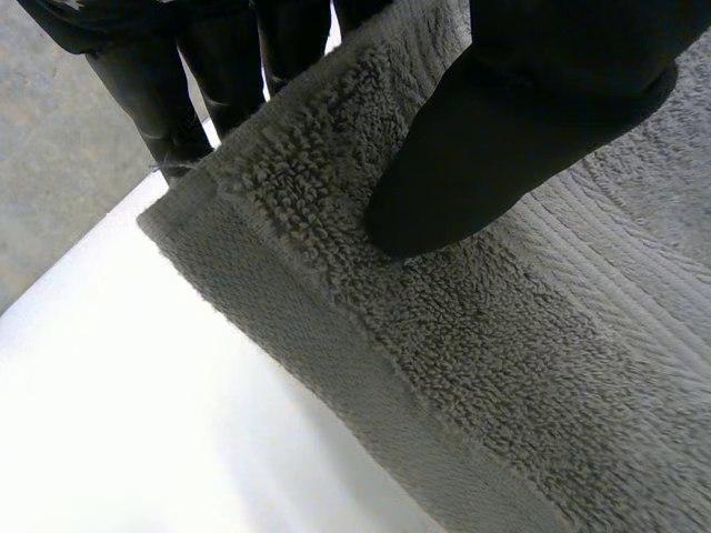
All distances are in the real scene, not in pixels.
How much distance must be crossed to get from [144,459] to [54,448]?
11.5cm

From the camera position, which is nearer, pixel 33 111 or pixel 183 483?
pixel 183 483

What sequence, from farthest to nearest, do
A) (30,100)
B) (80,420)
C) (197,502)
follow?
(30,100) → (80,420) → (197,502)

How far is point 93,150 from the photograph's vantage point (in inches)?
21.69

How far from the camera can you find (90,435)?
34.1 centimetres

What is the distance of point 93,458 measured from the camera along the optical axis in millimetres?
324

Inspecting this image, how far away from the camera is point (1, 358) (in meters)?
0.494

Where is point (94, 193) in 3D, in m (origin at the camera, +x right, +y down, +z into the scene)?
(-0.345, -0.101, 0.572)

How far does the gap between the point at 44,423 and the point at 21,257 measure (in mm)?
277

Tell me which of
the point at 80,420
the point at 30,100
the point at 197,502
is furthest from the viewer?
the point at 30,100

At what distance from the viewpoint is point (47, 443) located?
0.363m

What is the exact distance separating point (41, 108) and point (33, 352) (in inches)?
11.07

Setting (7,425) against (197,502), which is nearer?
(197,502)

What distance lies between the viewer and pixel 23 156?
51.2cm

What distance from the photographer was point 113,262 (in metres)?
0.496

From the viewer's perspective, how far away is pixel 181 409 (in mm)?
308

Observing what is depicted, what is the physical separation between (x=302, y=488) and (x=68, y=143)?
0.519 m

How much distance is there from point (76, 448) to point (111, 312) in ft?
0.451

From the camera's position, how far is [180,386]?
1.058 feet

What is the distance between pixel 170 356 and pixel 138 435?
0.204ft

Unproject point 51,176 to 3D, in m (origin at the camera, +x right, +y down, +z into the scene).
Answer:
(-0.378, -0.117, 0.536)

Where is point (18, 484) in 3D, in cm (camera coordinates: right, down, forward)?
(-27.4, 17.4, 35.1)

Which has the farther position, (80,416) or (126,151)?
(126,151)
